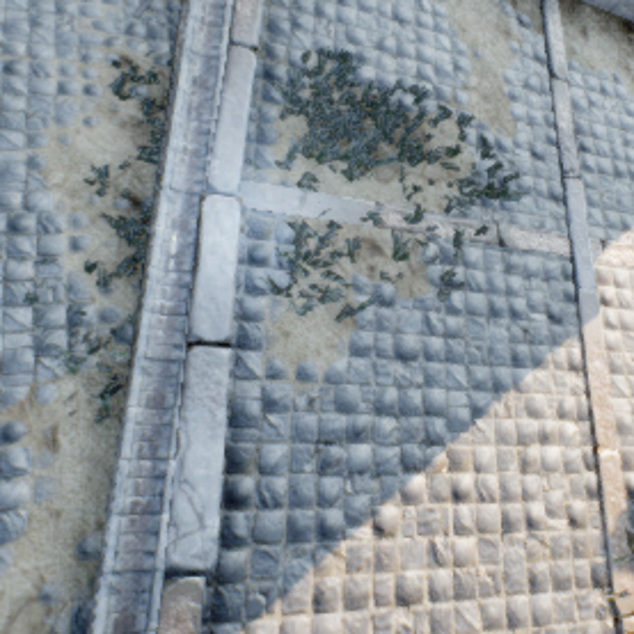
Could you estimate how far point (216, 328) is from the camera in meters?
6.59

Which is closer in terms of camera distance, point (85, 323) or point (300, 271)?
point (300, 271)

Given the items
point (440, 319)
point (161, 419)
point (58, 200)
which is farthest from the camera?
point (58, 200)

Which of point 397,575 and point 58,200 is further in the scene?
point 58,200

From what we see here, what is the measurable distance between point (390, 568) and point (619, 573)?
7.68ft

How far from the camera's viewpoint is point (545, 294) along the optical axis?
7845mm

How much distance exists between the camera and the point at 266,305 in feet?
22.6

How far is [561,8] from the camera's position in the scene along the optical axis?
30.1 ft

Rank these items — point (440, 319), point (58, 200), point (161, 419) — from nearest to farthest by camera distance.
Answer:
point (161, 419), point (440, 319), point (58, 200)

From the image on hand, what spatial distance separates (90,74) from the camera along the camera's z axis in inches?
342

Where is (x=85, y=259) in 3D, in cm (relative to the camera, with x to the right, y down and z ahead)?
(-217, -64, 778)

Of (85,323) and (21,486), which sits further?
(85,323)

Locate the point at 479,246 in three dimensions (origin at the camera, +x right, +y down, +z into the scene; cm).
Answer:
(177, -77, 774)

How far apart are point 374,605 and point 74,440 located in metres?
2.87

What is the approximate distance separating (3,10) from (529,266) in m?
6.68

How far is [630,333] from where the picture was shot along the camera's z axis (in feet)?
26.5

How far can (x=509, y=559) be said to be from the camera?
6989 mm

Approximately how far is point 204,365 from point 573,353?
3.84m

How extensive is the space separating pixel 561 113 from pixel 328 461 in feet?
16.6

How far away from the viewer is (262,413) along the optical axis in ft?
21.8

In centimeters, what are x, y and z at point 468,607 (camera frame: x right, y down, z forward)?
(137, 242, 678)

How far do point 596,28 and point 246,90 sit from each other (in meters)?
5.36

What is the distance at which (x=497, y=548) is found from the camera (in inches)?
275
